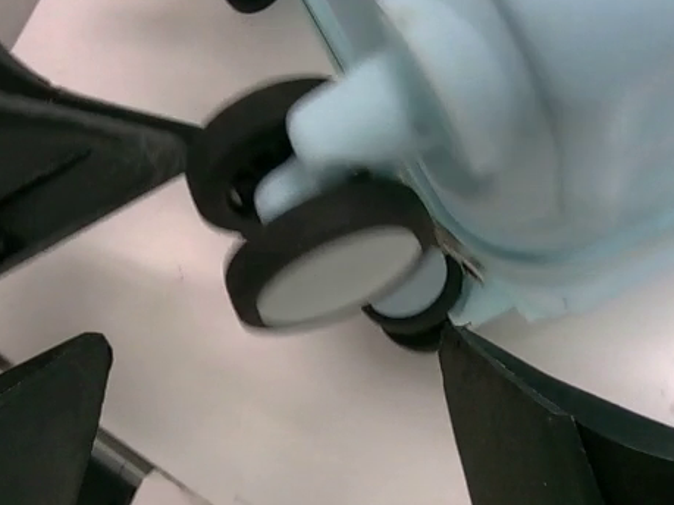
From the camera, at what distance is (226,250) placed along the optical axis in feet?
1.309

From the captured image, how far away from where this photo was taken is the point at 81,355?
0.126 meters

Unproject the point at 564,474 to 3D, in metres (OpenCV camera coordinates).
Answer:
(0.032, 0.032, 0.083)

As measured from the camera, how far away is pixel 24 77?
0.772 feet

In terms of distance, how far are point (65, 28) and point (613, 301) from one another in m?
0.536

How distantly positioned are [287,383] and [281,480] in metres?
0.056

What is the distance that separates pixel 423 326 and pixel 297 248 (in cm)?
16.9

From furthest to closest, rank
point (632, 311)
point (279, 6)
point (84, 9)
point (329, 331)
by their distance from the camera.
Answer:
point (84, 9), point (279, 6), point (329, 331), point (632, 311)

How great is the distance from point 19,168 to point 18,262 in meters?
0.034

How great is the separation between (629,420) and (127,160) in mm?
175

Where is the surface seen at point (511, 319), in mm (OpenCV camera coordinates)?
(93, 36, 318)

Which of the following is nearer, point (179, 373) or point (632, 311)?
point (632, 311)

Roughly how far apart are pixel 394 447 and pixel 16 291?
1.110ft

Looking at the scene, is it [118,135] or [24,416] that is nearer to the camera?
[24,416]

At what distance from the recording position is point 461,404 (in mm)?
134

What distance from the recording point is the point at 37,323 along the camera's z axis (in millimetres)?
442

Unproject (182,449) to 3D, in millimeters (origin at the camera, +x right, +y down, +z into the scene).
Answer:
(-99, 127, 362)

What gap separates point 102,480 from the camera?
0.370 meters

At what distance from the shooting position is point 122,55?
1.666 ft

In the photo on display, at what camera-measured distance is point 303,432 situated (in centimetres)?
33.9

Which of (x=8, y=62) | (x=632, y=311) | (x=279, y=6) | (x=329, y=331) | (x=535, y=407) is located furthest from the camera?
(x=279, y=6)

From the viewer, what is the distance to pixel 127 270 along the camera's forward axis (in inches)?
16.78

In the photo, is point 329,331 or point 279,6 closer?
point 329,331
